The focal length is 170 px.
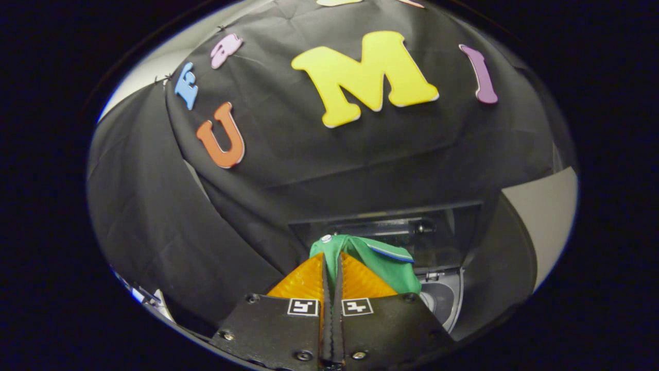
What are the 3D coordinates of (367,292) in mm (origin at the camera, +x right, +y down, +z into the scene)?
(20, 73, 80)

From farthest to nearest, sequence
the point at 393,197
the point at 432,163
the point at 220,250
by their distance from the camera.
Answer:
the point at 220,250, the point at 393,197, the point at 432,163

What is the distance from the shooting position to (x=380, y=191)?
0.557 meters

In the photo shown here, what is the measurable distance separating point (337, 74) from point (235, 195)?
2.288ft

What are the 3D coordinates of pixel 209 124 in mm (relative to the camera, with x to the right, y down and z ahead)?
(-521, -302, 494)

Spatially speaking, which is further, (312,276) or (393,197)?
(393,197)

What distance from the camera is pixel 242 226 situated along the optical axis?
2.581 ft

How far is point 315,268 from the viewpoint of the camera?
0.112m

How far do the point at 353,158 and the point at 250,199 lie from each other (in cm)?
51.3

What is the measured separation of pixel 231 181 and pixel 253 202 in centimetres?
15.4

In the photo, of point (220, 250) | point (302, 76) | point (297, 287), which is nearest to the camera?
point (297, 287)

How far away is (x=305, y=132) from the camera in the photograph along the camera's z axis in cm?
47.8

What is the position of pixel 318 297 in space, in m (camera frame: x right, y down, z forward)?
(-0.009, 0.073, 0.076)

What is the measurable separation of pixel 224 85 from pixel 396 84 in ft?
1.934

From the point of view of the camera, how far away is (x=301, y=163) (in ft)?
1.801

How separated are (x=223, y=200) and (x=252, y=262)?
454 mm

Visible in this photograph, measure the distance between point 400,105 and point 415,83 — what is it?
0.310 feet

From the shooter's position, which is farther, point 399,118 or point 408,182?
point 408,182

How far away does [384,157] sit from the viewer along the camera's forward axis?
1.574 ft

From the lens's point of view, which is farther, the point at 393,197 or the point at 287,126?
the point at 393,197

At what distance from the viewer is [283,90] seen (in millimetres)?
399

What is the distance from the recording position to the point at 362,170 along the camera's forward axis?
1.708 ft

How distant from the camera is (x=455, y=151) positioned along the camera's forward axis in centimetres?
41.0
